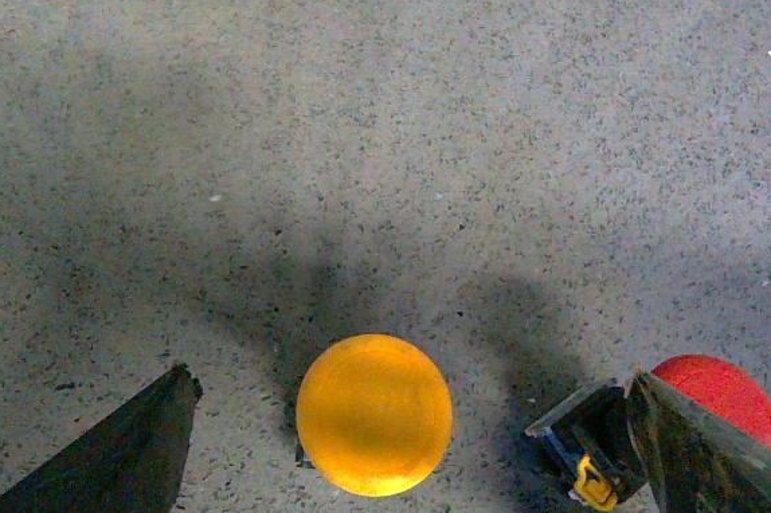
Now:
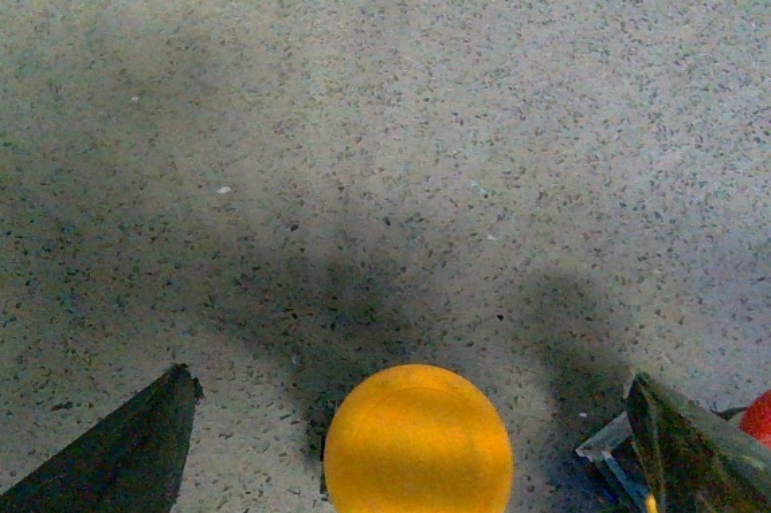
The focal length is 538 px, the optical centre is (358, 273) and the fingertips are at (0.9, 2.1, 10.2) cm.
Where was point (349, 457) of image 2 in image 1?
[316, 404]
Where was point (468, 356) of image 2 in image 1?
[431, 347]
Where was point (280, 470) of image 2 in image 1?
[260, 445]
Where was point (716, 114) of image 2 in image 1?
[654, 140]
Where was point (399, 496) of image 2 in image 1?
[357, 435]
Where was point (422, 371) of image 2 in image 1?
[379, 338]
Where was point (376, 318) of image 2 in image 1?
[350, 313]
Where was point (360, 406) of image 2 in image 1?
[326, 365]
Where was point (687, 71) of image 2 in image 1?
[629, 102]
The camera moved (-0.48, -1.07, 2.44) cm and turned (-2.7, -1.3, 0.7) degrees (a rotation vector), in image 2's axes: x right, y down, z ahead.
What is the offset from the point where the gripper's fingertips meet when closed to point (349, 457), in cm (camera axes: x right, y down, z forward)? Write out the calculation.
In image 1: (316, 404)
Lens distortion: small
With the camera's turn undone = (316, 404) rotated by (2.7, 1.3, -0.7) degrees = (330, 378)
Disparity in y = 378 − 457 = -79 px
Pixels from centre = 378 − 273 = 105 px
Depth = (focal length × move down − pixels from centre × move ahead) / disparity = (538 × (-1.07) − 105 × 2.44) / (-79) = (-575.66 − 256.2) / (-79) = -831.86 / (-79) = 10.5 cm
Right of the camera = (x − centre x) × depth / focal length = (349 − 358) × 10.5 / 538 = -0.2 cm
Down from the camera = (y − centre y) × depth / focal length = (457 − 273) × 10.5 / 538 = 3.6 cm
Offset = (right, down, depth) − fingertips = (-0.2, 3.6, 10.5) − (0.9, 2.1, 10.2) = (-1.1, 1.5, 0.3) cm
Would closing now pinch that exact spot? maybe
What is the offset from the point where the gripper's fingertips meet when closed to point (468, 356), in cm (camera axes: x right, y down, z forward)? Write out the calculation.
In image 1: (431, 347)
Lens distortion: small
With the camera's turn undone = (431, 347) rotated by (2.7, 1.3, -0.7) degrees = (444, 321)
Disparity in y = 321 − 356 = -35 px
Pixels from centre = 321 − 273 = 48 px
Depth = (focal length × move down − pixels from centre × move ahead) / disparity = (538 × (-1.07) − 48 × 2.44) / (-35) = (-575.66 − 117.12) / (-35) = -692.78 / (-35) = 19.8 cm
Right of the camera = (x − centre x) × depth / focal length = (468 − 358) × 19.8 / 538 = 4.0 cm
Down from the camera = (y − centre y) × depth / focal length = (356 − 273) × 19.8 / 538 = 3.1 cm
Offset = (right, down, depth) − fingertips = (4.0, 3.1, 19.8) − (0.9, 2.1, 10.2) = (3.1, 1.0, 9.6) cm
Would closing now pinch that exact spot? no
